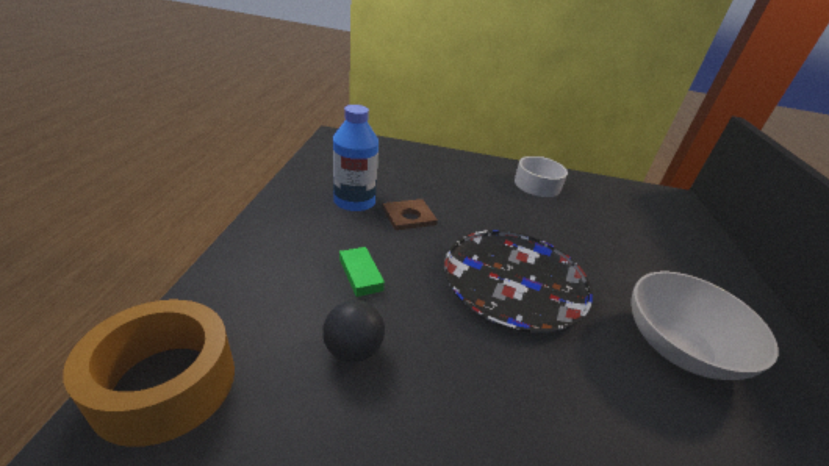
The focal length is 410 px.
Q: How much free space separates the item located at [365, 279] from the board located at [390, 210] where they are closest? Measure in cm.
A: 6.9
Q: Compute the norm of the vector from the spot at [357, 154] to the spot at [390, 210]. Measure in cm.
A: 9.3
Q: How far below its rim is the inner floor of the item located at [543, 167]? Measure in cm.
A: 3.2
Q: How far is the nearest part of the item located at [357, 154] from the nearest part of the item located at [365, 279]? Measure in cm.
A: 10.1
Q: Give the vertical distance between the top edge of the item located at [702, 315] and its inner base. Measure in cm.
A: 4.5
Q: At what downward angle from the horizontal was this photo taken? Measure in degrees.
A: 35
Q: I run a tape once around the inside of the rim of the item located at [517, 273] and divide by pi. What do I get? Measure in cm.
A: 17.6
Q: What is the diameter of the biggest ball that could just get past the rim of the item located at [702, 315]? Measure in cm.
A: 13.7
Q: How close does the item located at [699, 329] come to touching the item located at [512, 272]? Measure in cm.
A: 4.2
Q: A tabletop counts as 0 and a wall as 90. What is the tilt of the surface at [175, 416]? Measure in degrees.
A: 90
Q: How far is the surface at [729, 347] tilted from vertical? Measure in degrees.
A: 53
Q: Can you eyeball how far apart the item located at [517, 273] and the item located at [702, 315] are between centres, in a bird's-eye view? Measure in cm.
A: 19.7
